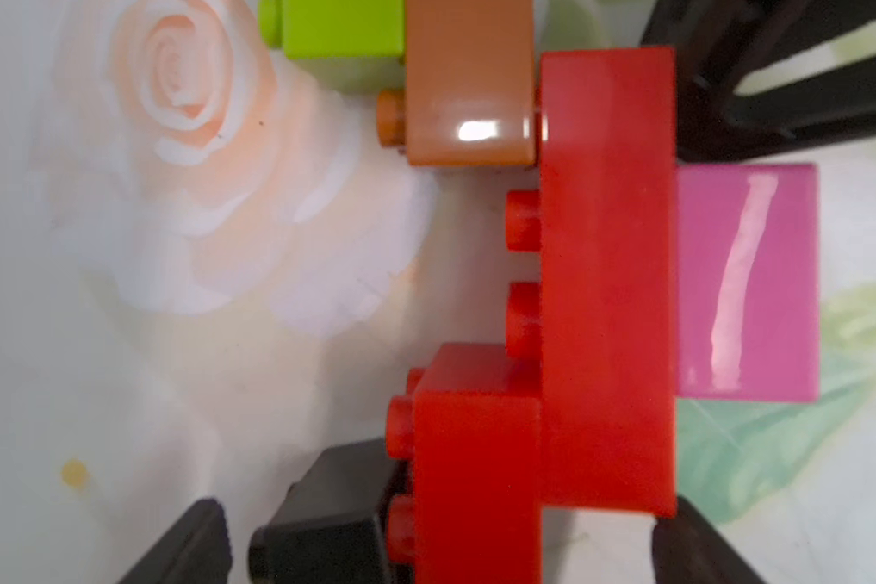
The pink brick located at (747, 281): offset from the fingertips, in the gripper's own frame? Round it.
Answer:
The fingertips will meet the pink brick located at (747, 281) after a gripper-frame move of 5 centimeters to the right, 4 centimeters up and 2 centimeters forward.
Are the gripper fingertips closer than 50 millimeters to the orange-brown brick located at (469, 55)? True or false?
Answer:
false
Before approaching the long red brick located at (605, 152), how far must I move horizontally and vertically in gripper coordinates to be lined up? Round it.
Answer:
The sideways and vertical offset from the gripper's axis to the long red brick located at (605, 152) is 2 centimeters to the right and 5 centimeters up.
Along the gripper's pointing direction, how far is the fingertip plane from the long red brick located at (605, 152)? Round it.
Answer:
Roughly 2 centimeters.
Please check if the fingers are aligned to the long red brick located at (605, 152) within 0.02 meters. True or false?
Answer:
false
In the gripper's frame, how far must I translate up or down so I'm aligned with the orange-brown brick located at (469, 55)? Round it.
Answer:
The TCP, moving up or down in the gripper's frame to center on the orange-brown brick located at (469, 55), needs to go 7 centimeters up.
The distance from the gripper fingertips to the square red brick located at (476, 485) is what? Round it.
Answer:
1 centimeter away.
